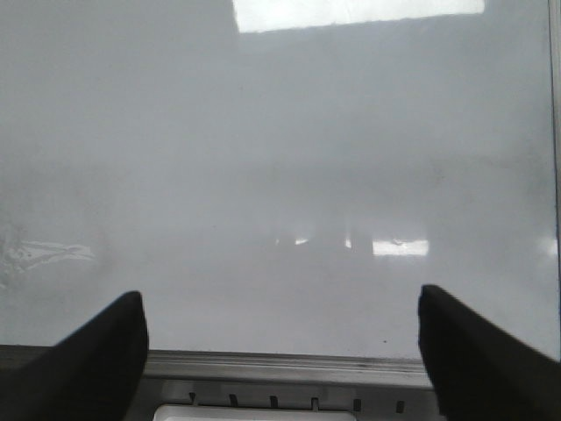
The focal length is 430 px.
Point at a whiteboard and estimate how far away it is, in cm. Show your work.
Position in the image: (262, 132)
Endpoints: (280, 31), (280, 352)
Size in the image = 352 - 31 = 321 px
Real size ≈ 23.1 cm
Distance from the camera = focal length · real size / size in the image = 430 · 23.1 / 321 = 30.9 cm
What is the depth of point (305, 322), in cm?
30.7
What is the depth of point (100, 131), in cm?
32.7
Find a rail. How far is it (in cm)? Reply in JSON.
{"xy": [289, 365], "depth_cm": 30.6}
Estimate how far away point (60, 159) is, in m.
0.330
